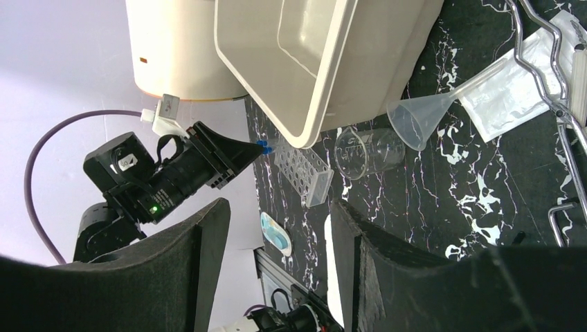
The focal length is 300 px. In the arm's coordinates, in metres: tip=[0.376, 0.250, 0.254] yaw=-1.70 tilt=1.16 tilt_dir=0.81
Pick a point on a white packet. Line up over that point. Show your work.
White packet: at (502, 103)
Going straight down, the gripper lands at: (520, 149)
Error right in the image: about -0.020 m
Error up in the image: about 0.038 m
Image right, in the arm's axes = (cos(yaw), sin(yaw)) = (cos(-1.70), sin(-1.70)) = (-0.129, -0.992)
Image up, in the arm's axes = (-sin(yaw), cos(yaw)) = (0.992, -0.129)
Move = error right * image right + error up * image up = -0.020 * (-0.129, -0.992) + 0.038 * (0.992, -0.129) = (0.040, 0.015) m
New position = tip + move = (0.376, 0.250) + (0.040, 0.015) = (0.416, 0.265) m
Length of the move = sqrt(0.040^2 + 0.015^2) = 0.043 m
Lined up already (within 0.02 m)? 0.043 >= 0.02, so no
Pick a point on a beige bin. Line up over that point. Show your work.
Beige bin: at (302, 79)
Going straight down, the gripper lands at: (520, 149)
Error right in the image: about -0.248 m
Error up in the image: about 0.055 m
Image right, in the arm's axes = (cos(yaw), sin(yaw)) = (cos(-1.70), sin(-1.70)) = (-0.129, -0.992)
Image up, in the arm's axes = (-sin(yaw), cos(yaw)) = (0.992, -0.129)
Move = error right * image right + error up * image up = -0.248 * (-0.129, -0.992) + 0.055 * (0.992, -0.129) = (0.087, 0.239) m
New position = tip + move = (0.376, 0.250) + (0.087, 0.239) = (0.463, 0.489) m
Length of the move = sqrt(0.087^2 + 0.239^2) = 0.254 m
Lined up already (within 0.02 m)? 0.254 >= 0.02, so no
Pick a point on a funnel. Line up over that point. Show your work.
Funnel: at (414, 113)
Going straight down, the gripper lands at: (520, 149)
Error right in the image: about -0.079 m
Error up in the image: about 0.025 m
Image right, in the arm's axes = (cos(yaw), sin(yaw)) = (cos(-1.70), sin(-1.70)) = (-0.129, -0.992)
Image up, in the arm's axes = (-sin(yaw), cos(yaw)) = (0.992, -0.129)
Move = error right * image right + error up * image up = -0.079 * (-0.129, -0.992) + 0.025 * (0.992, -0.129) = (0.035, 0.075) m
New position = tip + move = (0.376, 0.250) + (0.035, 0.075) = (0.411, 0.325) m
Length of the move = sqrt(0.035^2 + 0.075^2) = 0.083 m
Lined up already (within 0.02 m)? 0.083 >= 0.02, so no
